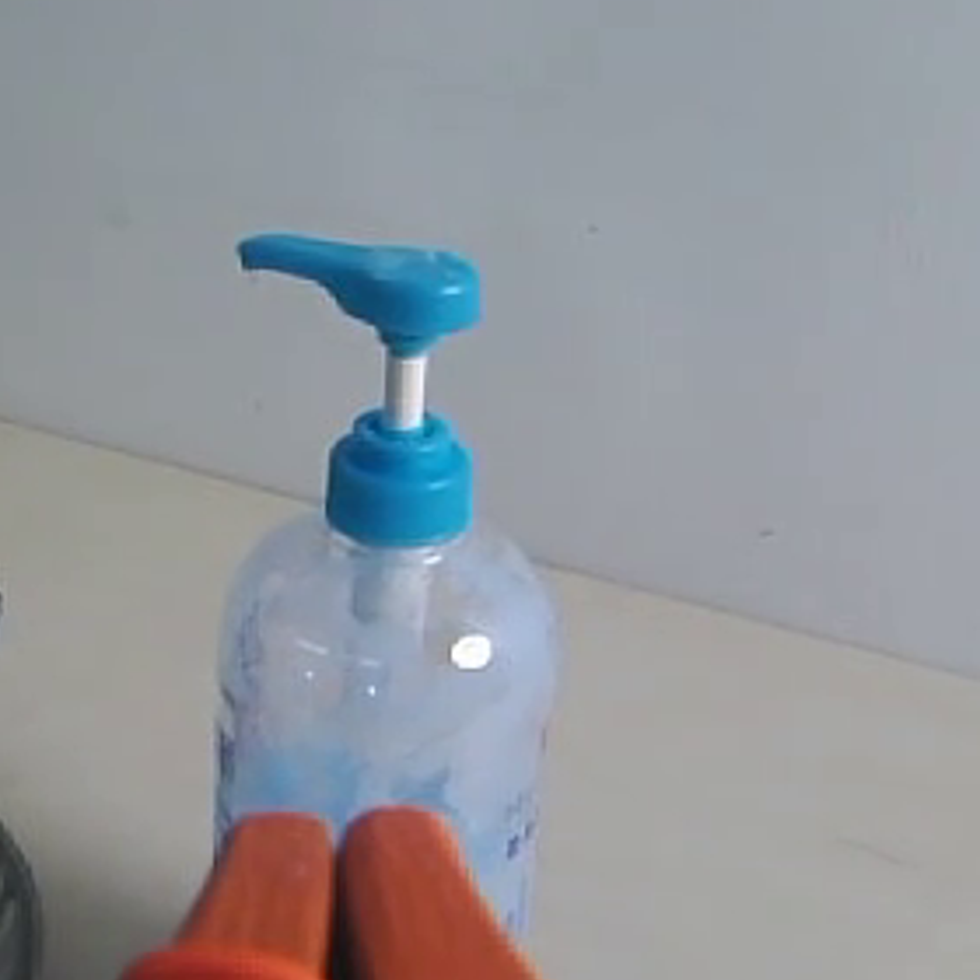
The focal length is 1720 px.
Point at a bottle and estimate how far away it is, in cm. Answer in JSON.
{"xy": [383, 708], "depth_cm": 41.3}
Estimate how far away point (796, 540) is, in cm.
74.6
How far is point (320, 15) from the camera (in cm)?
74.1
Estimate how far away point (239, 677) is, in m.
0.434
